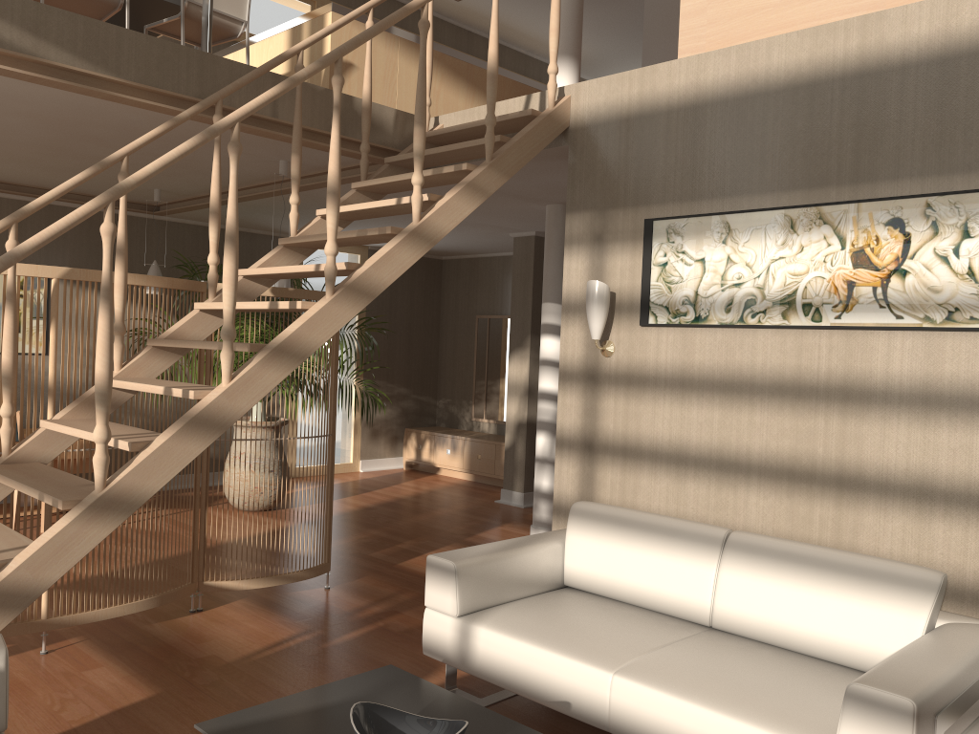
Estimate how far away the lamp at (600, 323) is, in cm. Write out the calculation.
Endpoints: (602, 281), (602, 355)
Real size ≈ 34.7 cm
Apparent size = 355 - 281 = 74 px
Focal length ≈ 850 px
Depth = focal length × real size / apparent size = 850 × 34.7 / 74 = 398.6 cm
